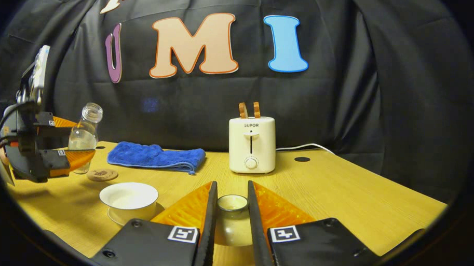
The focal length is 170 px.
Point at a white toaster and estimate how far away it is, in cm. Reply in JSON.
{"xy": [251, 129], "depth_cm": 42.2}
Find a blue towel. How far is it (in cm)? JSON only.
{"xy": [131, 154], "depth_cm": 48.2}
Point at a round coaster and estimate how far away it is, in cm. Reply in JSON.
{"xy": [106, 175], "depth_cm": 31.2}
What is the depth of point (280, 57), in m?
0.624
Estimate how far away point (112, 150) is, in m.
0.482
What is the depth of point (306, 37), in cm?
60.7
